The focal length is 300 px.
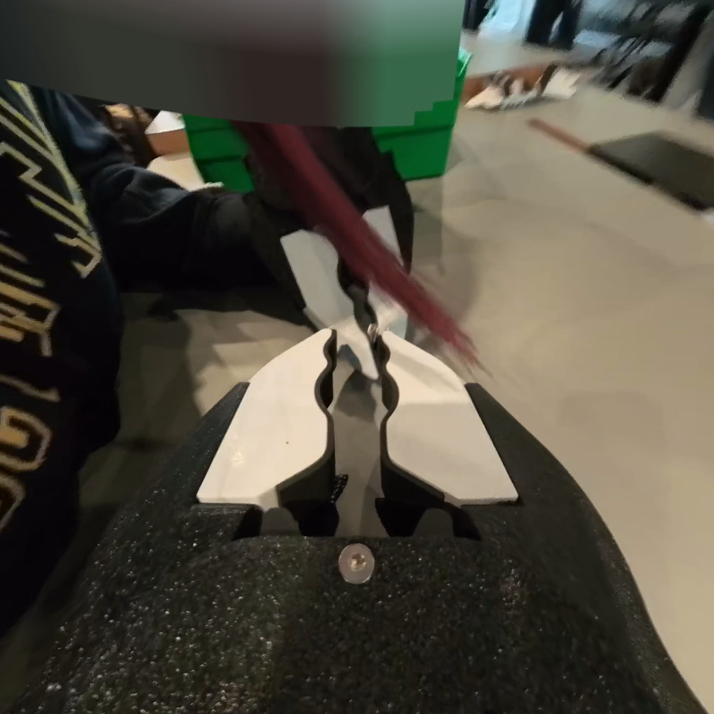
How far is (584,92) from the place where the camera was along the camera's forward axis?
50.7 cm

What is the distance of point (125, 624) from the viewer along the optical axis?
0.042m

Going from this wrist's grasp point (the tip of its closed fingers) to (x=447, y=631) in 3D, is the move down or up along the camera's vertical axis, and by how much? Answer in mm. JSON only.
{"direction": "down", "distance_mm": 48}

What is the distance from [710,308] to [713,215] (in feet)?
0.464

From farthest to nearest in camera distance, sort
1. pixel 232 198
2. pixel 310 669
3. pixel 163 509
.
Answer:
pixel 232 198, pixel 163 509, pixel 310 669

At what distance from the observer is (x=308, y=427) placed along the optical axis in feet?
0.258

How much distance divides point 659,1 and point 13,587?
246.2cm

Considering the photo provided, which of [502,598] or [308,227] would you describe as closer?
[502,598]

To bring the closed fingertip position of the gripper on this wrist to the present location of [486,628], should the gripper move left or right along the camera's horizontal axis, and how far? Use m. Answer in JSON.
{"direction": "right", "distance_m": 0.018}

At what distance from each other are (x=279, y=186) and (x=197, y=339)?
13.8 cm

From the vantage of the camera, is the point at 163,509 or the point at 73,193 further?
the point at 73,193

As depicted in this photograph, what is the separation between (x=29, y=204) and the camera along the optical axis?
142 mm

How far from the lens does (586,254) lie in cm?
25.4

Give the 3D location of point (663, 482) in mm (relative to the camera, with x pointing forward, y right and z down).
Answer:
(146, 149, 61)

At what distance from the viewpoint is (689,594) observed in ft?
0.397

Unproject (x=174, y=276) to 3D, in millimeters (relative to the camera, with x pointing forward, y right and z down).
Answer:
(266, -162, -71)

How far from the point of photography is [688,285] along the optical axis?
0.221 metres

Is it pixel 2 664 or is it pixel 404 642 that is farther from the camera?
pixel 2 664

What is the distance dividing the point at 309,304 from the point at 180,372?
12.3 cm

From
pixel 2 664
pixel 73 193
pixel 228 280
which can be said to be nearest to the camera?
pixel 2 664

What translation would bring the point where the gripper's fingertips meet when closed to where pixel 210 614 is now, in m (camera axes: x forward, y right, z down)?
(-0.100, -0.021, 0.047)

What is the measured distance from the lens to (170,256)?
25.0 cm

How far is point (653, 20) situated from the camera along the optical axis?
9.039 ft

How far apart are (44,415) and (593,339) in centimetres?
30.5

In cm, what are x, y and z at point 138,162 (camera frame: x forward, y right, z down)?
(83.9, -61.1, -54.4)

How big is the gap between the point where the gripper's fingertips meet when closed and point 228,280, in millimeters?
173

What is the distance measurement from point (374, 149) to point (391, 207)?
0.033 m
